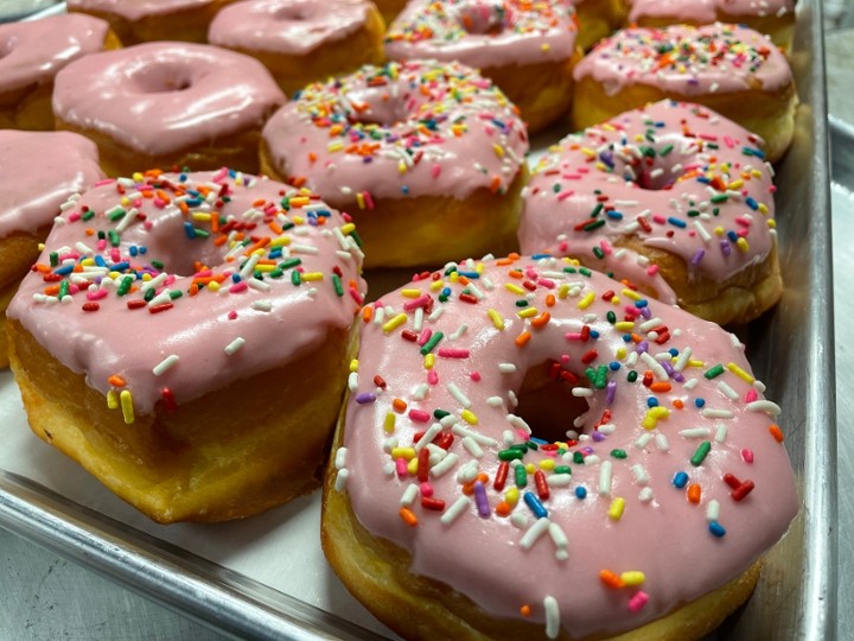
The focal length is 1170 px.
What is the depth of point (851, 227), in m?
0.408
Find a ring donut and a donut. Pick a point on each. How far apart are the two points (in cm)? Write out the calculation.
Ring donut: pixel (663, 208), depth ≈ 32.6 cm
Donut: pixel (549, 459), depth ≈ 25.3 cm
Difference in the image plane ≈ 7.3 cm
Depth difference = 32.6 - 25.3 = 7.3 cm
Straight-line distance = sqrt(difference in the image plane^2 + depth difference^2) = sqrt(7.3^2 + 7.3^2) = 10.3 cm
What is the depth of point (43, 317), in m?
0.279
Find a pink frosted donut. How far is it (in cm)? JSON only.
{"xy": [190, 341], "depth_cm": 26.7}
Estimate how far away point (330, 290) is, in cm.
28.8
